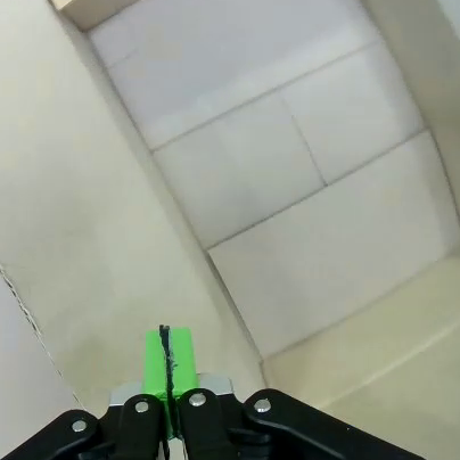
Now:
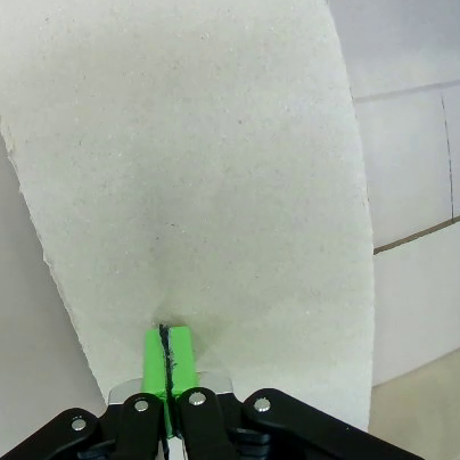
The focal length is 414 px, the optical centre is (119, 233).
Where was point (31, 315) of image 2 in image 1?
[2, 301]
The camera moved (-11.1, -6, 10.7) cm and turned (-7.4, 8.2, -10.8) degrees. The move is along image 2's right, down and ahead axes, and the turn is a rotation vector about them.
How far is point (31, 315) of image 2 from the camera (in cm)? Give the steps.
Same point in image 1: (2, 301)
Lens distortion: too large to triangulate
Depth by eye ≈ 24.6 cm
